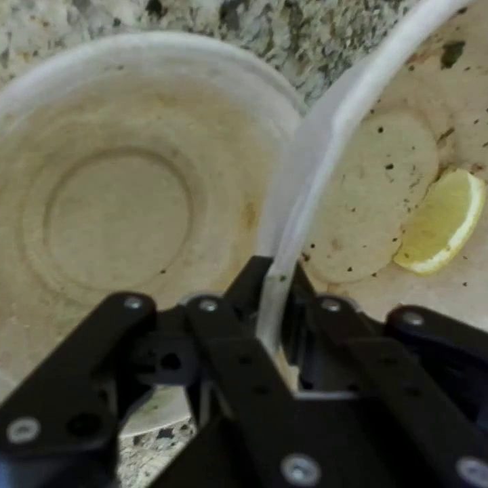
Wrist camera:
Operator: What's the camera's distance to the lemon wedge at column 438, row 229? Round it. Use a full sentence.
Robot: The lemon wedge at column 438, row 229 sits 25 centimetres from the camera.
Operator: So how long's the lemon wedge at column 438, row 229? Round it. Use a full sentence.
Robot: Based on the photo, the length of the lemon wedge at column 438, row 229 is estimated at 5 centimetres.
